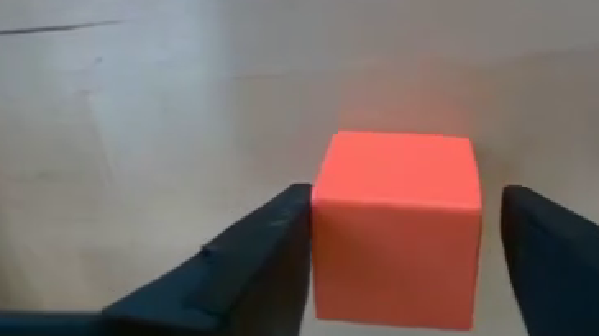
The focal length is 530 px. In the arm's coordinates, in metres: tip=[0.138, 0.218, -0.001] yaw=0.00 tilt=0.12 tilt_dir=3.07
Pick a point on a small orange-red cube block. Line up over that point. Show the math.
Small orange-red cube block: pixel (397, 231)
Where the gripper would land: (416, 212)
Offset right in the image ≈ -0.002 m
Offset up in the image ≈ 0.005 m (measured parallel to the ground, though from here the point appears below the landing spot)
Image right, in the arm's axes = (cos(yaw), sin(yaw)) = (cos(0.00), sin(0.00)) = (1.000, 0.000)
Image up, in the arm's axes = (-sin(yaw), cos(yaw)) = (0.000, 1.000)
Move = offset right * image right + offset up * image up = -0.002 * (1.000, 0.000) + 0.005 * (0.000, 1.000) = (-0.002, 0.005) m
Target = tip + move = (0.138, 0.218) + (-0.002, 0.005) = (0.136, 0.223) m
Length of the move = sqrt((-0.002)^2 + 0.005^2) = 0.005 m
Already lined up (within 0.02 m)? 0.005 < 0.02, so yes
